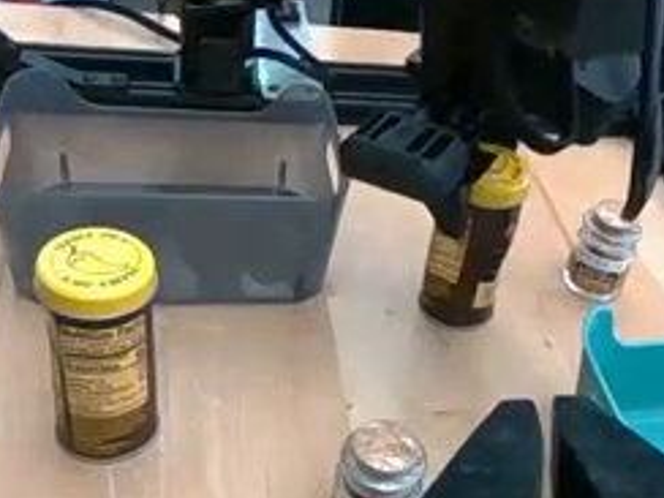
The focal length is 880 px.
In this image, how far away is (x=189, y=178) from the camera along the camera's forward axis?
632 millimetres

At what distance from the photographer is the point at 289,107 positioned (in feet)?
1.997

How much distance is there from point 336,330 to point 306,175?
0.146m

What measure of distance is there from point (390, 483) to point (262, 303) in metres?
0.189

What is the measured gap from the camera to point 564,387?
50.6 centimetres

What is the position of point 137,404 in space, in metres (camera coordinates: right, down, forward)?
(-0.089, 0.073, 0.425)

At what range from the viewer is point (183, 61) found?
0.685 meters

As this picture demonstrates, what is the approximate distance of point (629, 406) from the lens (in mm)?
483

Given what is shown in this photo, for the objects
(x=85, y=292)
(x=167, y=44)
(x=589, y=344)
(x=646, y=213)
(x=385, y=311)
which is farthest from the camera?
(x=167, y=44)

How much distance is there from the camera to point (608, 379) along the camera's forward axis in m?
0.468

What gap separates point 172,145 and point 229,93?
8.2cm

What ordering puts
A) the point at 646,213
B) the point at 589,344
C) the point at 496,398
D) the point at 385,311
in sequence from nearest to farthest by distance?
the point at 589,344 < the point at 496,398 < the point at 385,311 < the point at 646,213

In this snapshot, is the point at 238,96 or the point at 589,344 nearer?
the point at 589,344

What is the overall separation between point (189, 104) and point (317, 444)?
0.326 meters

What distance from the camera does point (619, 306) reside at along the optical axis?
22.42 inches

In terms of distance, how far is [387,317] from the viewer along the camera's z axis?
543 mm

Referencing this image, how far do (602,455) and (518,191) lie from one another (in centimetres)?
41.9

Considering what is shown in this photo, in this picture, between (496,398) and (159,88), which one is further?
(159,88)

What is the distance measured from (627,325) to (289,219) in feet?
0.758

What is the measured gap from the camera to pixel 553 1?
33.9 centimetres

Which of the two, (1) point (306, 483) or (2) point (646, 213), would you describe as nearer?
(1) point (306, 483)

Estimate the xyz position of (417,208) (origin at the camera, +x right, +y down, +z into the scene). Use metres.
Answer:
(0.064, -0.029, 0.638)

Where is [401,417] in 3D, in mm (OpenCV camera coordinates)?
(39, 92, 478)
